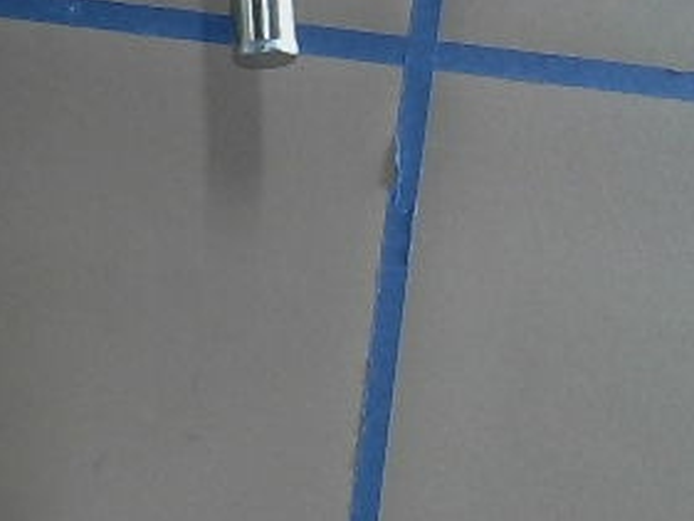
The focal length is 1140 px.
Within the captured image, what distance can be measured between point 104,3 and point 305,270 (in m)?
0.111

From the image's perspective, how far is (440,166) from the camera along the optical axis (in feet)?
1.304

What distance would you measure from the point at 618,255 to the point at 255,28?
0.158m

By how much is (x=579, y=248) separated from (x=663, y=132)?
4.9 centimetres

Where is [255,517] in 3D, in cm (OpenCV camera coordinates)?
(-3.1, 8.8, 38.6)

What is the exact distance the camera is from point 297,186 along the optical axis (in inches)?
15.29

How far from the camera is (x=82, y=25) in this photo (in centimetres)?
37.4

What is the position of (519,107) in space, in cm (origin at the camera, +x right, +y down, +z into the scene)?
(5.8, -5.2, 40.2)

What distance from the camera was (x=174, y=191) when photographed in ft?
1.249

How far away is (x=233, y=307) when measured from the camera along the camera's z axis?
384mm

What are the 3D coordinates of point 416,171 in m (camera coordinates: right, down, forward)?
(0.023, -0.030, 0.396)

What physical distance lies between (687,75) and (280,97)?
0.461 ft

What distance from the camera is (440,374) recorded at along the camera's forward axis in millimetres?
398

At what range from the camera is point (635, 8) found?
1.345 feet

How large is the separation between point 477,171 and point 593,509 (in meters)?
0.124

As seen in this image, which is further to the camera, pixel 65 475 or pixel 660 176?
pixel 660 176

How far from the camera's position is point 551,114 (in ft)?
1.327

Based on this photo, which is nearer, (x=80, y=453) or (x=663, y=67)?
(x=80, y=453)

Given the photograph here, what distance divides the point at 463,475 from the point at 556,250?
0.084m

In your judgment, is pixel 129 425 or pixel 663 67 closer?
pixel 129 425

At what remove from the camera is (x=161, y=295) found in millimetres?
380
